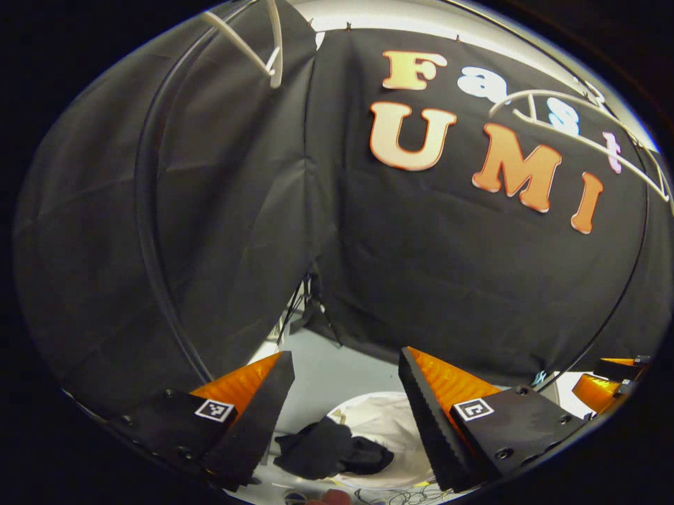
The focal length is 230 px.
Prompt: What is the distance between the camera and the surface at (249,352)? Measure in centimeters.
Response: 90 centimeters

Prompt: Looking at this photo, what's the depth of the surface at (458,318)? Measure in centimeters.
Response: 84 centimeters

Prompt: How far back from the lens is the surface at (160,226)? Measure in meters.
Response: 0.47 meters

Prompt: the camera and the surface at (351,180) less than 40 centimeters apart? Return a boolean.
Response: false

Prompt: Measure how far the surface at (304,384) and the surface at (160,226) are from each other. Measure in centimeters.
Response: 84 centimeters

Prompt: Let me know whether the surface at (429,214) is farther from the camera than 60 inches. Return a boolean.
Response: false

